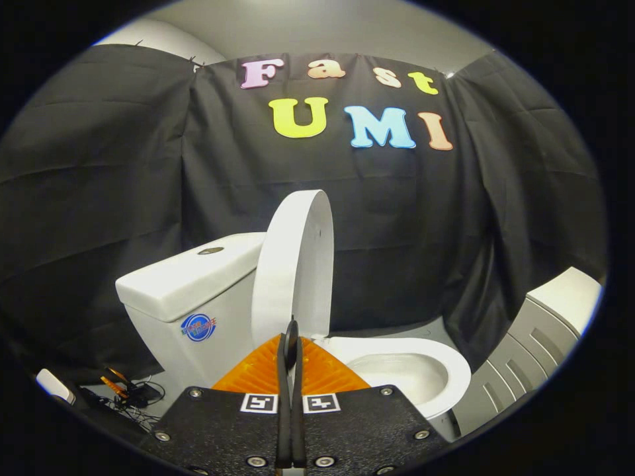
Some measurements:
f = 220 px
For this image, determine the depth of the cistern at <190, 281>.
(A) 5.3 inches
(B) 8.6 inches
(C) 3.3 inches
B
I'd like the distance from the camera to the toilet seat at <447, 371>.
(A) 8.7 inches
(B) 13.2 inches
B
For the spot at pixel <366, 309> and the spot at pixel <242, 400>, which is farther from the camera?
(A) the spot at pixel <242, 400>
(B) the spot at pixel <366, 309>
B
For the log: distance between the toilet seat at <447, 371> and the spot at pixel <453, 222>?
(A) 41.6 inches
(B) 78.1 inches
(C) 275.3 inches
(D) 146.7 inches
A
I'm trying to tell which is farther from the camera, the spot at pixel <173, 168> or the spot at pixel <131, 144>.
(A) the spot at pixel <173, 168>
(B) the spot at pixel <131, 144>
A
